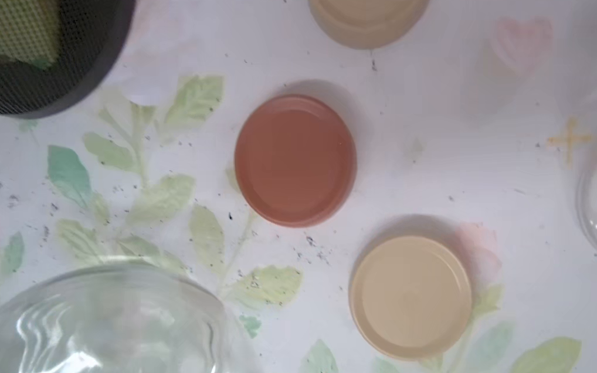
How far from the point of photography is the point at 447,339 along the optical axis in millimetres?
262

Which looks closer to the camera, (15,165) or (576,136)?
(576,136)

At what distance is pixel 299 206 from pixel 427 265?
9.9cm

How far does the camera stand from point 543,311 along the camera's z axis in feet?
0.85

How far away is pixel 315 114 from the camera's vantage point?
284mm

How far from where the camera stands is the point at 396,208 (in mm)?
281

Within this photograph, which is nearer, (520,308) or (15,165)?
(520,308)

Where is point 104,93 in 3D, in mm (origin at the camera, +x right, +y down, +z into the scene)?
(-150, -64, 332)

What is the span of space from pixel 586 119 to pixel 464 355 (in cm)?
17.0

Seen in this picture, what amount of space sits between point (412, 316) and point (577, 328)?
0.376ft

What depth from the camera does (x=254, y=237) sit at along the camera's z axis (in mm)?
301

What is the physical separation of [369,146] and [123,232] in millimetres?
204

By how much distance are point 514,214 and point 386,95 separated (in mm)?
118

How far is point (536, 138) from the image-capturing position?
0.27 m

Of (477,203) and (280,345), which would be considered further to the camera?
(280,345)

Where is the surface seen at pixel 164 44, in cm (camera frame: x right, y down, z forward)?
(-10.0, -9.6, 32.4)

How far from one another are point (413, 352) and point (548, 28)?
22.1cm

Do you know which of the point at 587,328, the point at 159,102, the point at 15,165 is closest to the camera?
the point at 587,328

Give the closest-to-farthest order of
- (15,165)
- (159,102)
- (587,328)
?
1. (587,328)
2. (159,102)
3. (15,165)

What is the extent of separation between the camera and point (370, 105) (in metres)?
0.29

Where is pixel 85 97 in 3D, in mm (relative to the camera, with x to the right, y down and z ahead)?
(-166, -61, 335)

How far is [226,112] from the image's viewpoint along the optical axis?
311mm

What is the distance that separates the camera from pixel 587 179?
0.843 feet
